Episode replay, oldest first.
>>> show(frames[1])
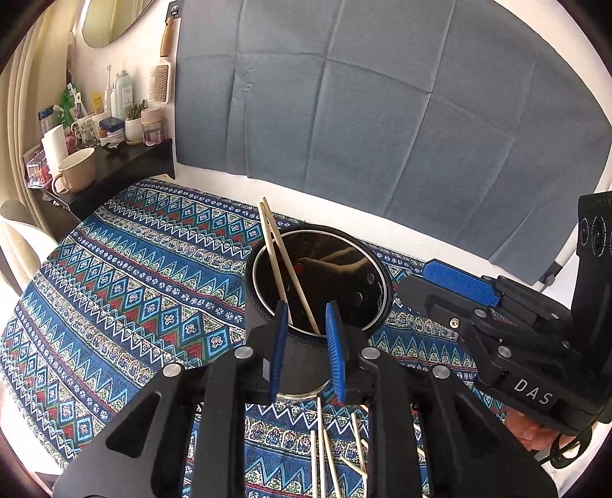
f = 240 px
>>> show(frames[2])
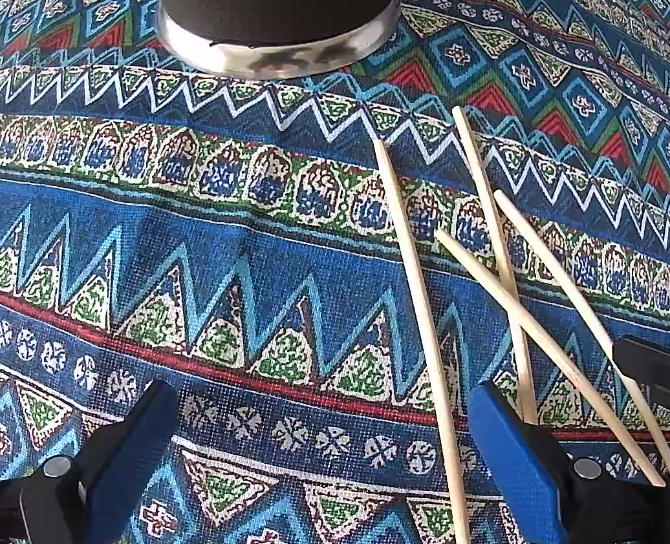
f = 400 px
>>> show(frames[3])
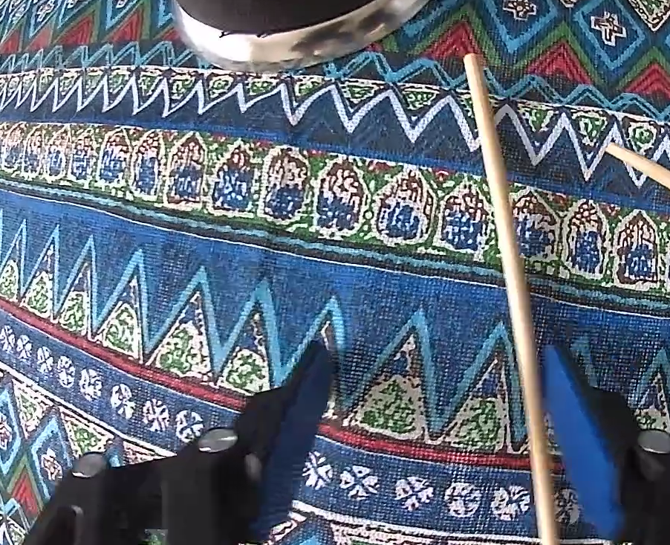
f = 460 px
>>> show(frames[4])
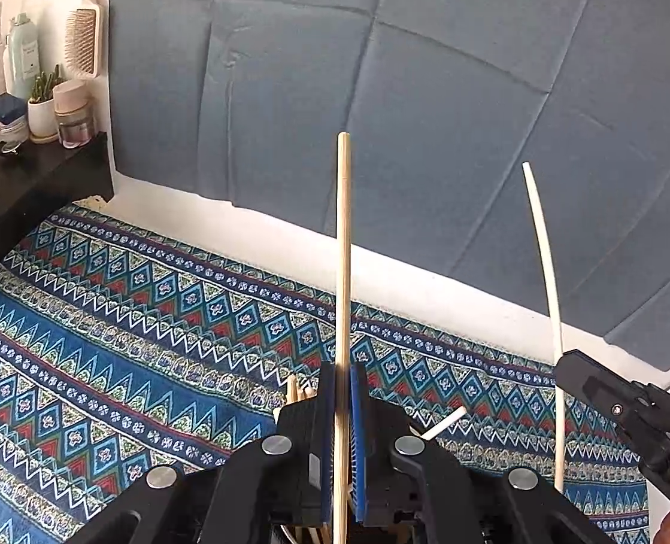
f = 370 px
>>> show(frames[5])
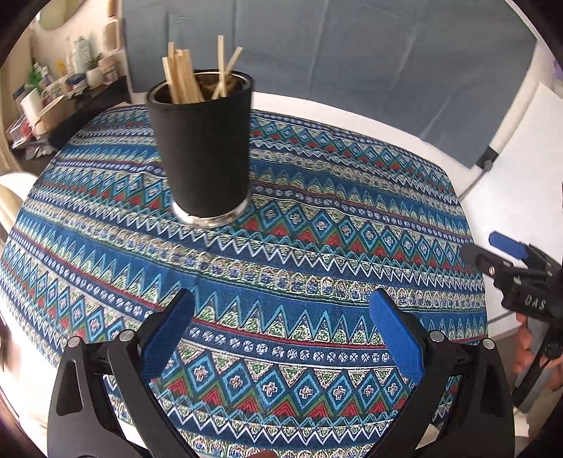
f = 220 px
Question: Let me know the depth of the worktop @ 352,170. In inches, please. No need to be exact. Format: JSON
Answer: {"value_in": 14}

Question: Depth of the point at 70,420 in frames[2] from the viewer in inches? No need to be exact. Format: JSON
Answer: {"value_in": 4}

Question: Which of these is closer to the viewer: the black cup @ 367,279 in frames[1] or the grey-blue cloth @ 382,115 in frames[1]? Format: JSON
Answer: {"value": "black cup"}

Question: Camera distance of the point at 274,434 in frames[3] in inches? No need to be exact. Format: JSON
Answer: {"value_in": 3}

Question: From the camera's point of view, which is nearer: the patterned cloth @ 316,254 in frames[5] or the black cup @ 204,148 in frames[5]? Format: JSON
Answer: {"value": "black cup"}

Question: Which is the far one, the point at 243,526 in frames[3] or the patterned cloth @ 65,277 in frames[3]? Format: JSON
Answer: {"value": "patterned cloth @ 65,277 in frames[3]"}

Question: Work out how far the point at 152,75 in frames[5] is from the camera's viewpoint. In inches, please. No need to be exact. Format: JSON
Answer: {"value_in": 18}

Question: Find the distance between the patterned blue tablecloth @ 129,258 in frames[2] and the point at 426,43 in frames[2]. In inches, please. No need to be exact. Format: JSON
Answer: {"value_in": 6}

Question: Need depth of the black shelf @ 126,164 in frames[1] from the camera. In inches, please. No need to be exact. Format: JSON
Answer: {"value_in": 16}

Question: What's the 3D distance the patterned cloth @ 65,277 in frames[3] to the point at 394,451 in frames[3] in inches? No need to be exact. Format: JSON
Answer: {"value_in": 5}

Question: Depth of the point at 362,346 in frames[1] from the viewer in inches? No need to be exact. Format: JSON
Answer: {"value_in": 3}

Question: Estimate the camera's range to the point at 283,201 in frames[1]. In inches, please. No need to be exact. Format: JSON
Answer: {"value_in": 22}

